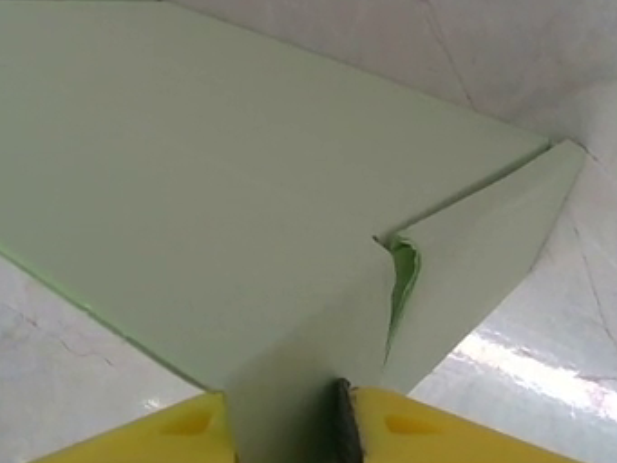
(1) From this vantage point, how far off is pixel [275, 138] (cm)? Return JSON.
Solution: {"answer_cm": 13.5}
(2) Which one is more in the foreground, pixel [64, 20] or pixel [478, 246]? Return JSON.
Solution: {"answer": "pixel [478, 246]"}
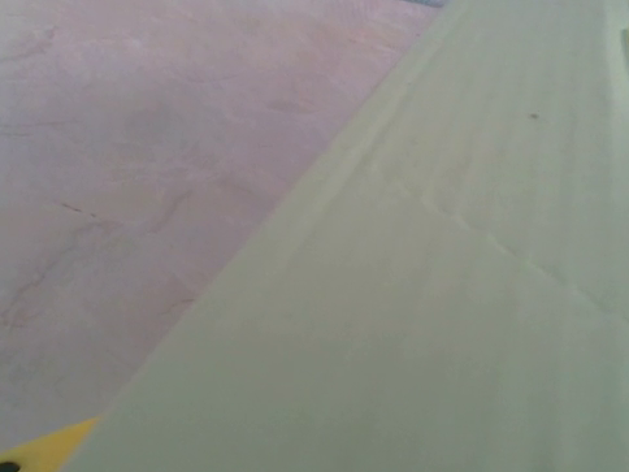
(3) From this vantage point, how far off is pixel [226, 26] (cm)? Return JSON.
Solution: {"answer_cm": 41.9}
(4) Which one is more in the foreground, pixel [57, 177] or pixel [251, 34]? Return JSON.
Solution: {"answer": "pixel [57, 177]"}
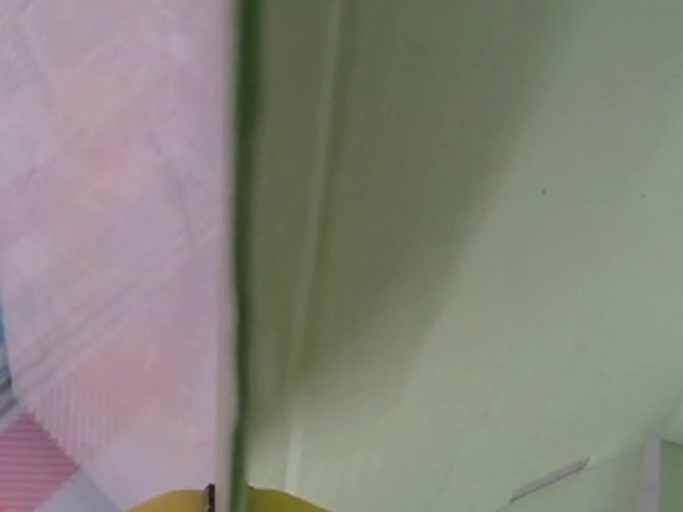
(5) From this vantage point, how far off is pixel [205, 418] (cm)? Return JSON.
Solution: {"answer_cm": 43.9}
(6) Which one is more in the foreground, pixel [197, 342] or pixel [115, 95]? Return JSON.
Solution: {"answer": "pixel [115, 95]"}
